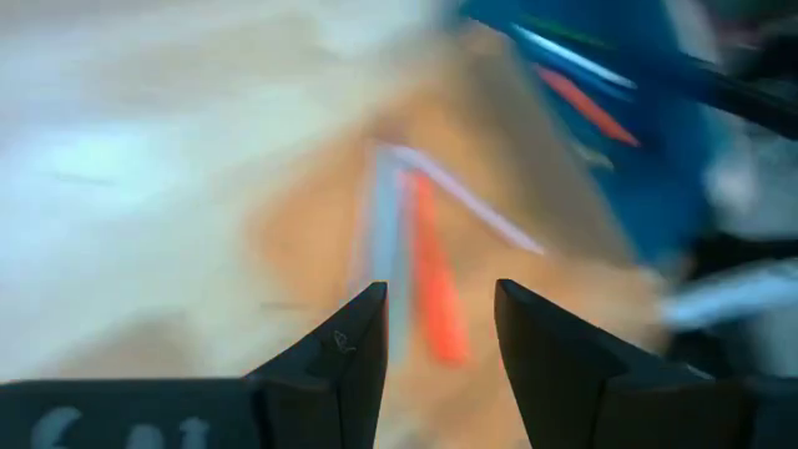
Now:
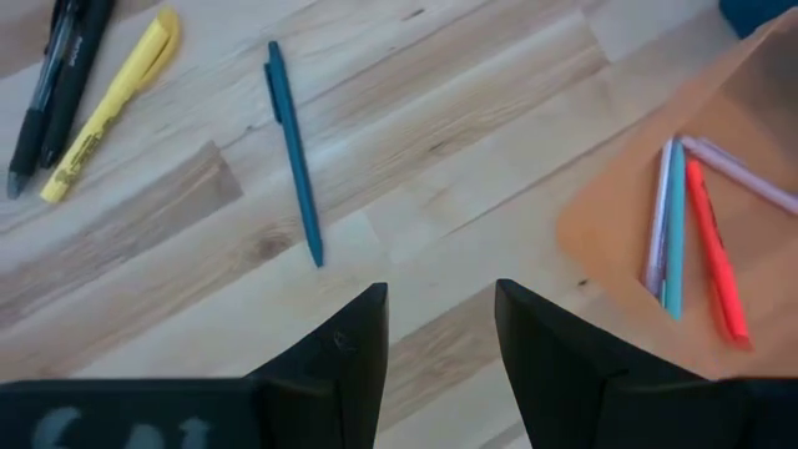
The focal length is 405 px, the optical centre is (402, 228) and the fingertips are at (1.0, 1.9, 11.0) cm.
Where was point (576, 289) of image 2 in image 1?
[260, 313]
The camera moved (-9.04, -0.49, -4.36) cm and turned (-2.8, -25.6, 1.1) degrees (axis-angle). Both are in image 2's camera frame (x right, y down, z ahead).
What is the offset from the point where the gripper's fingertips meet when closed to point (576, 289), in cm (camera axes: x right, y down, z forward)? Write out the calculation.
In image 1: (260, 313)
Lens distortion: small
Without the rotation = (260, 313) rotated by (2.8, 25.6, -1.1) degrees = (448, 289)
Disparity in x = 448 - 576 = -128 px
Pixels from centre = 448 - 402 = 46 px
Depth = (focal length * move right - pixels from centre * move ahead) / disparity = (405 * (-9.04) - 46 * (-4.36)) / (-128) = (-3661.2 - (-200.56)) / (-128) = -3460.64 / (-128) = 27.0 cm
Right of the camera = (x - centre x) * depth / focal length = (576 - 402) * 27.0 / 405 = 11.6 cm
Down from the camera = (y - centre y) * depth / focal length = (289 - 228) * 27.0 / 405 = 4.1 cm
Offset = (right, down, depth) - fingertips = (11.6, 4.1, 27.0) - (1.0, 1.9, 11.0) = (10.6, 2.2, 16.0) cm
Would the fingertips close on that exact spot? no
